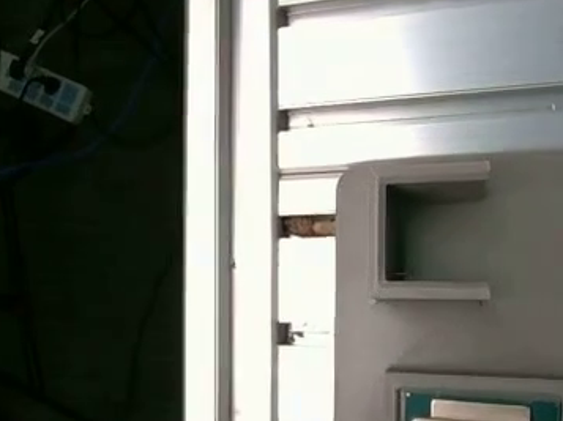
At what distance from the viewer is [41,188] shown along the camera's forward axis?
3.634 ft

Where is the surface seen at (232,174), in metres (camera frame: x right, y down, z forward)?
(-0.017, -0.012, 0.218)

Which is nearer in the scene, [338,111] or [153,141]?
[338,111]

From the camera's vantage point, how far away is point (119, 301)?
104.3 cm

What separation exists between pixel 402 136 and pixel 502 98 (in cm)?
3.1

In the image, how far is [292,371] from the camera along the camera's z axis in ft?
0.67

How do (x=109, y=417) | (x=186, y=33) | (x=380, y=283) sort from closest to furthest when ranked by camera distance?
1. (x=380, y=283)
2. (x=186, y=33)
3. (x=109, y=417)

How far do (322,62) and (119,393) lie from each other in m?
0.93

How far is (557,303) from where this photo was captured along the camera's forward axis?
7.21 inches

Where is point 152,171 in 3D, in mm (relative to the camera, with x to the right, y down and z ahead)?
(-220, -67, 1062)

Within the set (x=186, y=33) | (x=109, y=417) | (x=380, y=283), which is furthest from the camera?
(x=109, y=417)

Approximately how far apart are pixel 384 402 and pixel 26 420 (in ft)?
3.40

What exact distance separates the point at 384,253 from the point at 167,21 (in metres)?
0.99

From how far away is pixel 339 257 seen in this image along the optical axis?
0.20 metres

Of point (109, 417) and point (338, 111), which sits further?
point (109, 417)

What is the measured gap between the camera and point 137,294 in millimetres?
1036

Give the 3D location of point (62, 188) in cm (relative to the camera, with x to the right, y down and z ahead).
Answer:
(-39.2, -4.0, 109.8)

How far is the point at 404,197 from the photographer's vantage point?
197 mm

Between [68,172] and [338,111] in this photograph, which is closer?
[338,111]

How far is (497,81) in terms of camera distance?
0.20 meters

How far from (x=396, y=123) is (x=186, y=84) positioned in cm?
7.6

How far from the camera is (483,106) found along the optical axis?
0.20m

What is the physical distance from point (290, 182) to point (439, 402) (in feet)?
0.28
